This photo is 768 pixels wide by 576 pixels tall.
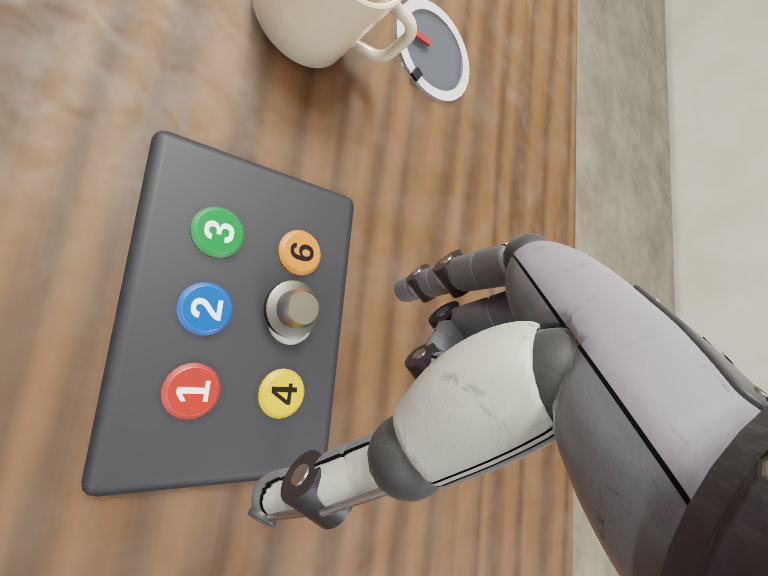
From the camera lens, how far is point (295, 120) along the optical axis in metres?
0.38

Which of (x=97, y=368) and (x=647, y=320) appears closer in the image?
(x=647, y=320)

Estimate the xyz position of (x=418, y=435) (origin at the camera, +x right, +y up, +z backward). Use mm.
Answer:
(7, -30, -84)

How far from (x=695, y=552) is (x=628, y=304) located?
4.3 centimetres

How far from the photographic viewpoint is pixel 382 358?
16.52 inches

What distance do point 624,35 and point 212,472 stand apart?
3.68 m

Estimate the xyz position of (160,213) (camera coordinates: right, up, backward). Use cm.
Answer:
(-16.1, 5.4, -29.9)

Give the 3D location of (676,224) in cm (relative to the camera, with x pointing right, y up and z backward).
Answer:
(220.7, 47.9, -312.3)

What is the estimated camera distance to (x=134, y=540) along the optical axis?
280 mm

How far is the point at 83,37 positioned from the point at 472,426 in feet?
1.20

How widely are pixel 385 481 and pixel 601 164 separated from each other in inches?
112.29

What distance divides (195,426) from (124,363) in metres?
0.07

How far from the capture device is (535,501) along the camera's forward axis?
0.55 meters

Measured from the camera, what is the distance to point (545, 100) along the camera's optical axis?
0.66 meters

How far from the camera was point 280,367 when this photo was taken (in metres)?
0.34

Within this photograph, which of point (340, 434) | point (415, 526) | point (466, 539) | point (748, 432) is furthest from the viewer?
point (466, 539)

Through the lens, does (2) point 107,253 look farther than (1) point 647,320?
Yes

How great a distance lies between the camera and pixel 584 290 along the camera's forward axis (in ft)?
0.27

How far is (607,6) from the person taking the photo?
9.034 ft

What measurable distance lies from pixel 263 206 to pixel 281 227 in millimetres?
23

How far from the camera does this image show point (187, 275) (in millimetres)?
306

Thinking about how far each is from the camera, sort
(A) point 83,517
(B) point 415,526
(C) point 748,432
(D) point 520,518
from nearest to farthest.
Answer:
1. (C) point 748,432
2. (A) point 83,517
3. (B) point 415,526
4. (D) point 520,518

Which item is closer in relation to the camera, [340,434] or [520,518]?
[340,434]
